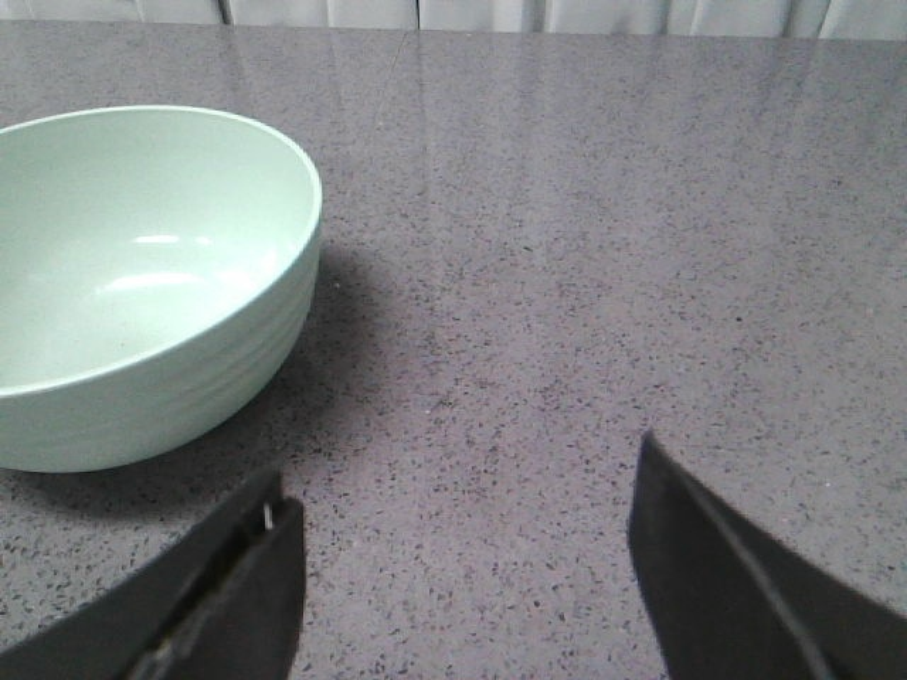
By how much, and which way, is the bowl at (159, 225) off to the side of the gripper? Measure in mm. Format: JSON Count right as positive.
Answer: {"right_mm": -160}
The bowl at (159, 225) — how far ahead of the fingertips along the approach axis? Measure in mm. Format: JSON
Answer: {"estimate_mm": 279}
